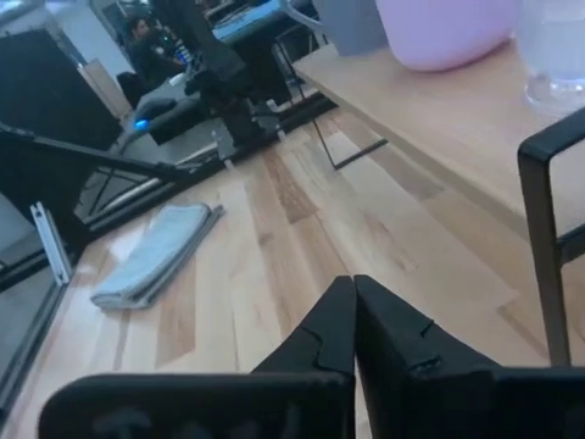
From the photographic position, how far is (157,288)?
1.619ft

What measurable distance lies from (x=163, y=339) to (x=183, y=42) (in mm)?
454

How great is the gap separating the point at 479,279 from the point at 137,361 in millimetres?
339

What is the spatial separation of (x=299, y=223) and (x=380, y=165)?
4.99 inches

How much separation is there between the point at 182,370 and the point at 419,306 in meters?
0.224

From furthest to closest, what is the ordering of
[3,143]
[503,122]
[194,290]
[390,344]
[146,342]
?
[3,143] → [194,290] → [146,342] → [503,122] → [390,344]

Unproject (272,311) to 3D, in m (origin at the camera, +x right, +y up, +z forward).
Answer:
(-0.019, -0.087, 0.375)

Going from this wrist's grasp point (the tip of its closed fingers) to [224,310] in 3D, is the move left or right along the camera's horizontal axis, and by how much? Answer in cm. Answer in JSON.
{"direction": "left", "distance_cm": 8.5}

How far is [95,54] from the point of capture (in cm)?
367.2

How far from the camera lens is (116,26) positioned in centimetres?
363.2

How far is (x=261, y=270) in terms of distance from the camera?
0.436m

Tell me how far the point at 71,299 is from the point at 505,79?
61.8 centimetres

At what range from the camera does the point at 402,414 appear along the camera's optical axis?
0.063 metres

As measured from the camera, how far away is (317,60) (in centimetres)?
41.5

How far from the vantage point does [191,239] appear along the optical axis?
545 millimetres

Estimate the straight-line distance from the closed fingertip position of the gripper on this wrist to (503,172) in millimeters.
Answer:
87

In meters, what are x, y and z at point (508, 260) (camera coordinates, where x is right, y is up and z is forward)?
(0.167, -0.031, 0.295)

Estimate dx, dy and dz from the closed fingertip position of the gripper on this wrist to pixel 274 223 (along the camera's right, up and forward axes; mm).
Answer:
(-38, 14, 391)

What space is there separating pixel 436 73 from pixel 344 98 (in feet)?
0.229

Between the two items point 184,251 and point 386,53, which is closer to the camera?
point 386,53

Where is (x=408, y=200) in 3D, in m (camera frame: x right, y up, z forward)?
(0.122, 0.020, 0.409)

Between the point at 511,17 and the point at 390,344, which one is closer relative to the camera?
the point at 390,344

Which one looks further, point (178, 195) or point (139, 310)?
point (178, 195)

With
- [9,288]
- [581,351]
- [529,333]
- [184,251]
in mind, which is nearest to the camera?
[581,351]

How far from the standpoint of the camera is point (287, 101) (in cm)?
79.1

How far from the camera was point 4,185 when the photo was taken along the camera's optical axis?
671 millimetres

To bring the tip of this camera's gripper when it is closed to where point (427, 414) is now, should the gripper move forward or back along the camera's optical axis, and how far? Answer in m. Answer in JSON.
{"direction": "back", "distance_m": 0.055}
